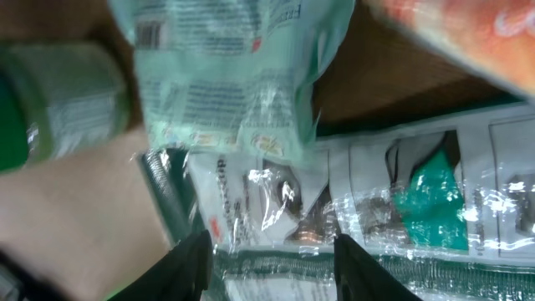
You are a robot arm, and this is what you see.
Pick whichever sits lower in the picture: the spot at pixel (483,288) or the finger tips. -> the spot at pixel (483,288)
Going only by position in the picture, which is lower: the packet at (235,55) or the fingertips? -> the fingertips
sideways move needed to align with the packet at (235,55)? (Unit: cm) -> 1.1 centimetres to the left
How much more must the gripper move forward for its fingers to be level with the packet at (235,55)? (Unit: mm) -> roughly 37 millimetres
